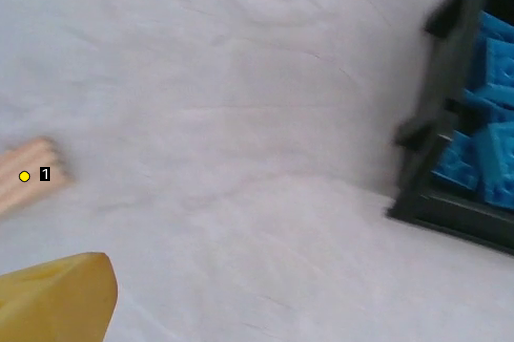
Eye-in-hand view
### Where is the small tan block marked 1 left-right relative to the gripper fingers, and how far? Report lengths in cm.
16.1 to the left

